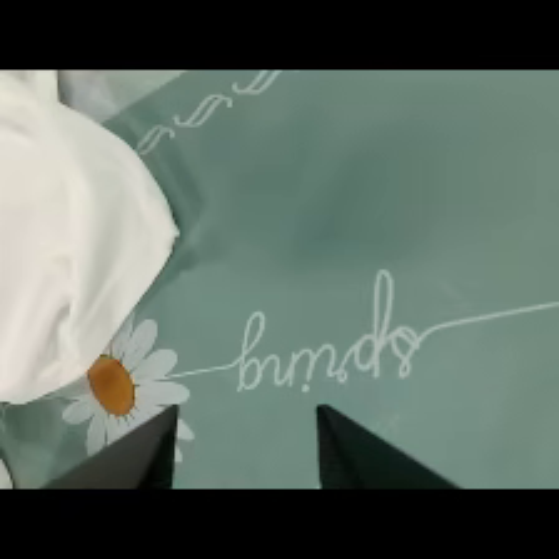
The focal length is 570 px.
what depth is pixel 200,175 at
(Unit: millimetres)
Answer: About 273 millimetres.
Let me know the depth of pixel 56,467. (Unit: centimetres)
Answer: Depth: 41.8 centimetres.
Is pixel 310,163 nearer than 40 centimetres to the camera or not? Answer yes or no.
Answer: yes
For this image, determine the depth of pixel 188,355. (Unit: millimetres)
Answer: Approximately 311 millimetres.
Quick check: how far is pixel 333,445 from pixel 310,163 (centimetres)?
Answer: About 12.3 centimetres.
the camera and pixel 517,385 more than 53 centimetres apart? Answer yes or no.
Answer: no
